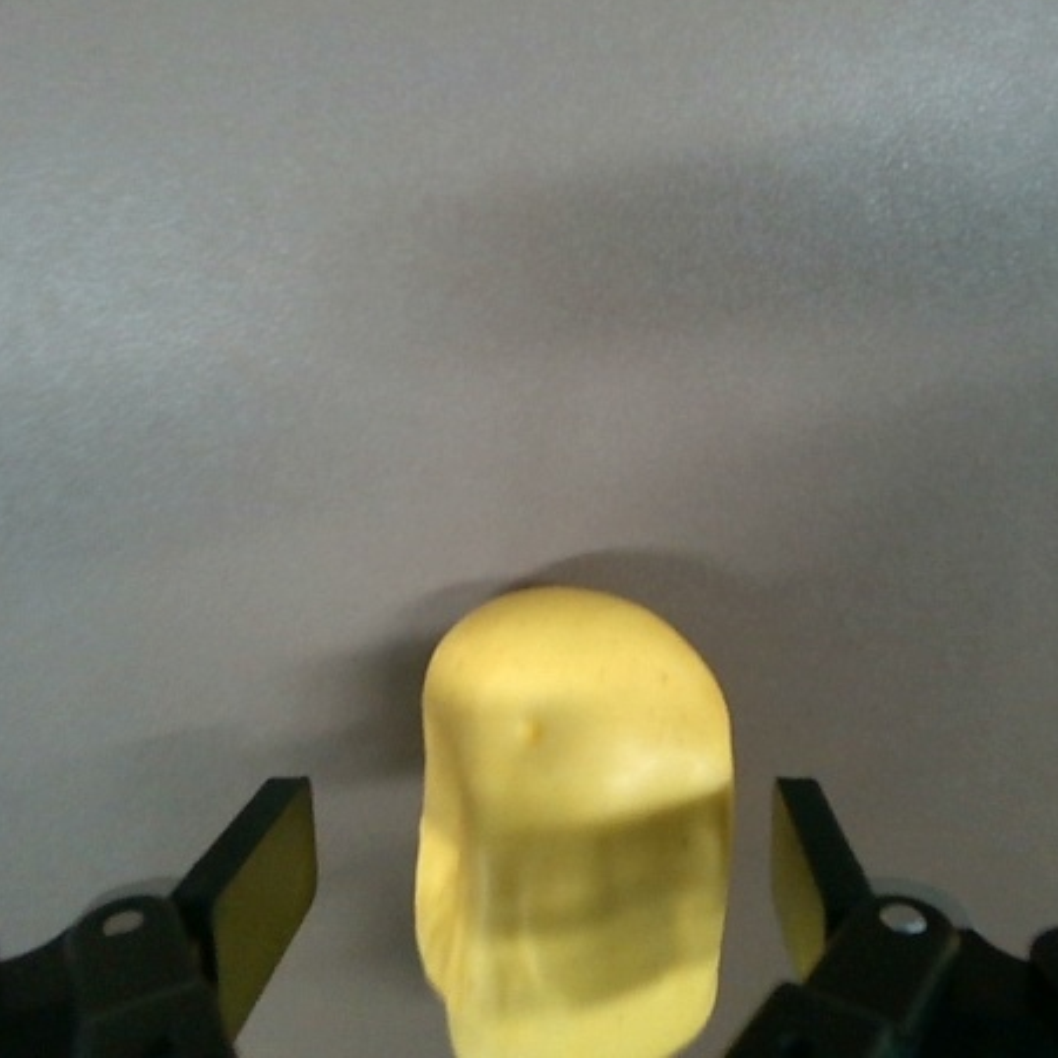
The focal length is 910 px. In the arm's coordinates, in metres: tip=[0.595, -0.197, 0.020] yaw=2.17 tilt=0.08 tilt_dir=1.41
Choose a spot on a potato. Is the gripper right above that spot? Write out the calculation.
Potato: at (573, 810)
Going straight down, the gripper lands at: (543, 848)
Error right in the image: about 0.005 m
Error up in the image: about 0.020 m
Image right, in the arm's axes = (cos(yaw), sin(yaw)) = (cos(2.17), sin(2.17)) = (-0.564, 0.826)
Image up, in the arm's axes = (-sin(yaw), cos(yaw)) = (-0.826, -0.564)
Move = error right * image right + error up * image up = 0.005 * (-0.564, 0.826) + 0.020 * (-0.826, -0.564) = (-0.019, -0.007) m
New position = tip + move = (0.595, -0.197) + (-0.019, -0.007) = (0.576, -0.204) m
Distance to move = sqrt((-0.019)^2 + (-0.007)^2) = 0.02025 m
Lined up (within 0.02 m)? 0.02025 >= 0.02, so no
